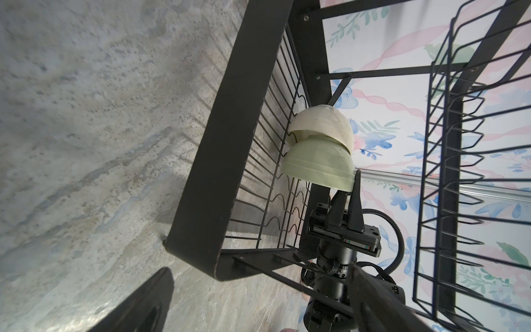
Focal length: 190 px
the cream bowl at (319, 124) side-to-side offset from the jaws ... 8.4 cm right
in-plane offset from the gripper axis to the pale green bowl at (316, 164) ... 7.5 cm right / 2.0 cm down
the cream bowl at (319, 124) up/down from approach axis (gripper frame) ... 2.1 cm up
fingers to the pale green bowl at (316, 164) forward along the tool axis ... 16.5 cm
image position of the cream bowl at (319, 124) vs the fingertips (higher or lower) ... higher
